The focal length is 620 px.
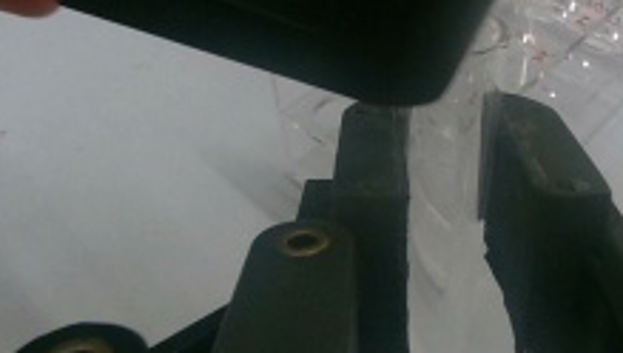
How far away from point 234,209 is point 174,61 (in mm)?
101

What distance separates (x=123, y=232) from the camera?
236 mm

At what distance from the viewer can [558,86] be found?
0.253 m

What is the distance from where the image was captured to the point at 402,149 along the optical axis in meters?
0.085

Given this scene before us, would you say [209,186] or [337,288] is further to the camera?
[209,186]

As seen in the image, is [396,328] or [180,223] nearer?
[396,328]

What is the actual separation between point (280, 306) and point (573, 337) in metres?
0.041

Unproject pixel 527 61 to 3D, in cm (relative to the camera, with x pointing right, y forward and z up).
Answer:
(6.2, 17.0, 3.3)

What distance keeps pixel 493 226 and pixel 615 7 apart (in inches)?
5.15

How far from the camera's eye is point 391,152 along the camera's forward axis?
0.085m

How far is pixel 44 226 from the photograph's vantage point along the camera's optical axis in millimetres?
242

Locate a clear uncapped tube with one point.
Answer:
(442, 197)

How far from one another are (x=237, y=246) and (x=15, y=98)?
140mm

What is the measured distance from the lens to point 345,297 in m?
0.064

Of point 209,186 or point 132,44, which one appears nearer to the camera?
point 209,186

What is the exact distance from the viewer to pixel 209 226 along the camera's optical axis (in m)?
0.233

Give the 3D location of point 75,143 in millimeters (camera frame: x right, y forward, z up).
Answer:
(-96, 271, 14)

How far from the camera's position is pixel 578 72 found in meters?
0.259
